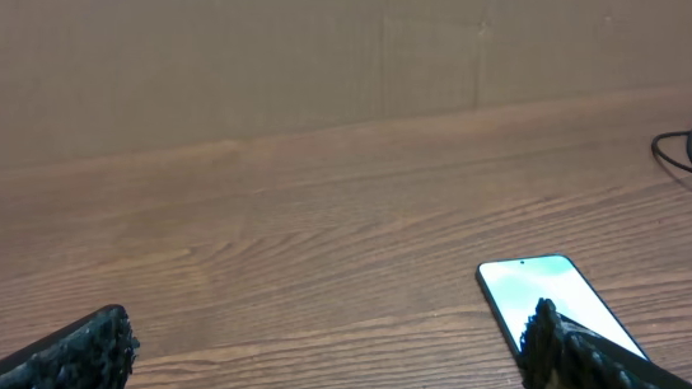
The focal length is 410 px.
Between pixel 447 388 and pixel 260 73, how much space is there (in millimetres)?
463

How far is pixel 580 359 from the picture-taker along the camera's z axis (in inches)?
3.15

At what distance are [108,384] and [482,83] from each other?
63.7 centimetres

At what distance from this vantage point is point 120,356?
9.1 cm

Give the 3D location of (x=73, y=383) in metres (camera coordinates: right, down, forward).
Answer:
(-0.051, 0.035, 0.076)

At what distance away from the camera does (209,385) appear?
0.271 metres

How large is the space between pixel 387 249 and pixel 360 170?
151 millimetres

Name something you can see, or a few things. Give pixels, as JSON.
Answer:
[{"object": "phone", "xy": [538, 295]}]

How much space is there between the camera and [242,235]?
407 mm

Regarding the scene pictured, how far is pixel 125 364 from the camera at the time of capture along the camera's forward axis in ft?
0.307

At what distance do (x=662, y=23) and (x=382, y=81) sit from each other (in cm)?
43.8

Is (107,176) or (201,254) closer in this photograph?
(201,254)

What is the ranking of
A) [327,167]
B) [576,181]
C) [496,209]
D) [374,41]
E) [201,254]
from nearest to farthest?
[201,254] → [496,209] → [576,181] → [327,167] → [374,41]

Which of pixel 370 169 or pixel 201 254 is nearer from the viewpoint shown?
pixel 201 254

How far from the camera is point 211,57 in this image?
0.550m

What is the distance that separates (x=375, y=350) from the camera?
0.940 ft

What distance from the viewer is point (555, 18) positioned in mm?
597

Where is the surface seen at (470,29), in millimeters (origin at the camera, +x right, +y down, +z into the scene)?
(177, -236, 587)
